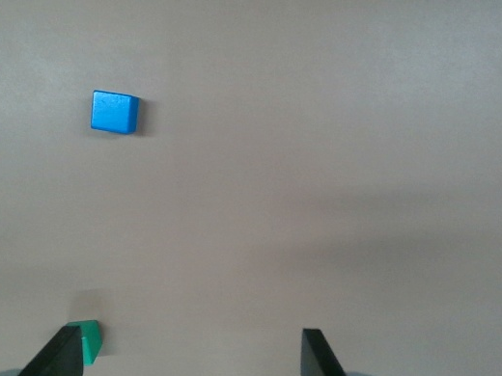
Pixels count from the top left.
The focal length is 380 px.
The straight-line distance between the gripper tips and the blue block is 0.382 m.
